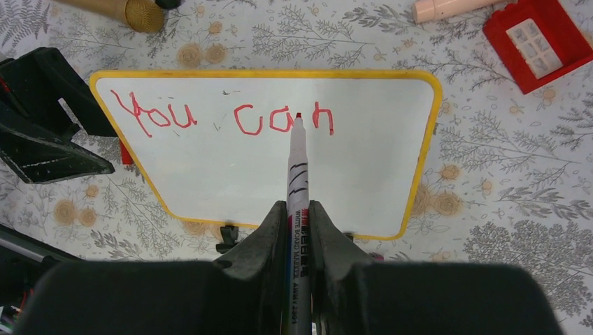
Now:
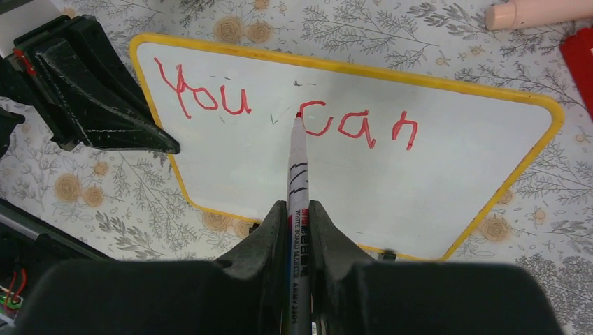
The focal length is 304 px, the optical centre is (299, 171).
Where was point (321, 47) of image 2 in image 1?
[270, 59]
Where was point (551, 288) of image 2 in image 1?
[506, 253]
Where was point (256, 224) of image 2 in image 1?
[229, 226]
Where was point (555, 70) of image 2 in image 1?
[482, 51]
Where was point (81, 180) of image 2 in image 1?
[76, 203]
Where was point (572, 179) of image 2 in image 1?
[512, 149]
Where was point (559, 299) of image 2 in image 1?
[515, 262]
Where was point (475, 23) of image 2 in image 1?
[404, 19]
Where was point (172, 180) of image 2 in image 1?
[153, 194]
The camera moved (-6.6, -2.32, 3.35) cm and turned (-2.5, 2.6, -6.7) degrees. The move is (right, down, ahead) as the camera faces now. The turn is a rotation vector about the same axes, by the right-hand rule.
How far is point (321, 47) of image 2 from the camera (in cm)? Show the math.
Same point in image 1: (270, 59)
Lens distortion: small
Without the rotation = (270, 59) rotated by (2.5, -2.6, 6.7) degrees = (270, 40)
Shift in x = 270 - 321 = -51 px
Pixels from centre = 270 - 299 = -29 px
Depth = (focal length · move right - pixels from centre · move ahead) / shift = (304 · (-6.6) - (-29) · 3.35) / (-51) = (-2006.4 - (-97.15)) / (-51) = -1909.25 / (-51) = 37.4 cm
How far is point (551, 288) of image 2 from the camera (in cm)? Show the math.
Same point in image 1: (506, 253)
Lens distortion: small
Without the rotation = (506, 253) rotated by (2.5, -2.6, 6.7) degrees = (474, 259)
Shift in x = 474 - 551 = -77 px
Pixels from centre = 474 - 299 = 175 px
Depth = (focal length · move right - pixels from centre · move ahead) / shift = (304 · (-6.6) - 175 · 3.35) / (-77) = (-2006.4 - 586.25) / (-77) = -2592.65 / (-77) = 33.7 cm
